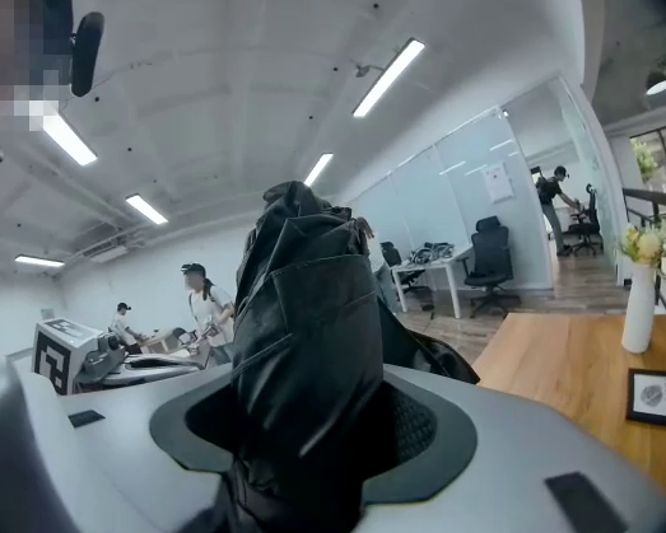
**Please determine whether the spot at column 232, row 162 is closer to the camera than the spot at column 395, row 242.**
yes

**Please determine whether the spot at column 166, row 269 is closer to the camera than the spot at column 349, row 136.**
yes

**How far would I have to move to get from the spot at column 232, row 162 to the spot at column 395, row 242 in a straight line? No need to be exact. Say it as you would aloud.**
twelve feet

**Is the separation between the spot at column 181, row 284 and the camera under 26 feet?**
yes

